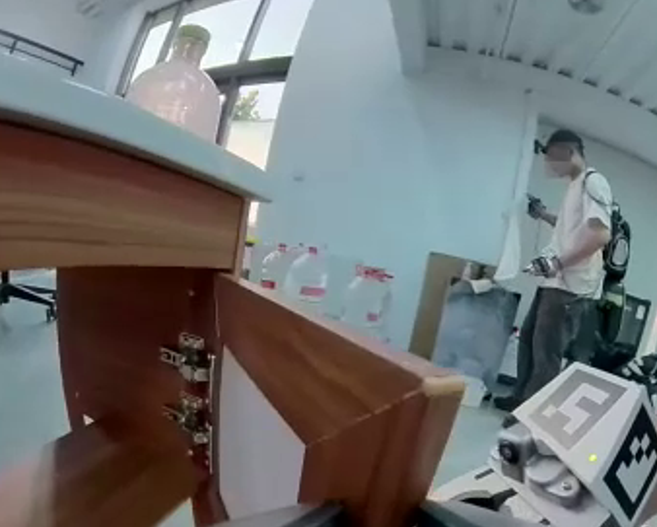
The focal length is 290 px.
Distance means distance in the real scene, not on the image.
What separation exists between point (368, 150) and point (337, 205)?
1.911 feet

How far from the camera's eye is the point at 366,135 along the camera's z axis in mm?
2815

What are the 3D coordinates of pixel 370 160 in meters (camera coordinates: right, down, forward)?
(0.363, -0.960, 2.780)

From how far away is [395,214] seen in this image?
266.0 centimetres

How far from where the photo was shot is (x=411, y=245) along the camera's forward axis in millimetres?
2589

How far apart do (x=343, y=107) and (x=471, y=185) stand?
142.5cm

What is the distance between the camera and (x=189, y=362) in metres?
0.297

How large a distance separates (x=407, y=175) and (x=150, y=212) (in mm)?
2696

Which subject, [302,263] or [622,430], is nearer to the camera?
[622,430]

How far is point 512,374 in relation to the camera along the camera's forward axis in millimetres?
1911

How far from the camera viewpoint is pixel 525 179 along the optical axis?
2337mm

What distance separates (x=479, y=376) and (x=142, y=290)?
6.824ft

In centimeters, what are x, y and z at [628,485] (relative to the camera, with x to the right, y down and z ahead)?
(15.8, 10.3, 7.5)

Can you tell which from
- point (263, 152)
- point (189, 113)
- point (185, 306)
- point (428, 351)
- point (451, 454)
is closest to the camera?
point (189, 113)

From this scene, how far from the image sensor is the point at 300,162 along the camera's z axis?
2.986m

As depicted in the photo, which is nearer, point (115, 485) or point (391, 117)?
point (115, 485)

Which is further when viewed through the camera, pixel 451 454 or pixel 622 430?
pixel 451 454

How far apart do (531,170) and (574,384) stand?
9.724 feet

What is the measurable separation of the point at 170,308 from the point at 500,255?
260.6 cm

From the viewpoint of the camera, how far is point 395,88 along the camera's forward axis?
2.777m

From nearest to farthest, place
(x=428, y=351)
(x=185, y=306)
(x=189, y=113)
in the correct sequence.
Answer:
(x=189, y=113)
(x=185, y=306)
(x=428, y=351)

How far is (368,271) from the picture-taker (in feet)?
6.582

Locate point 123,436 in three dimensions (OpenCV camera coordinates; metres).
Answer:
(-0.310, 0.224, 0.342)
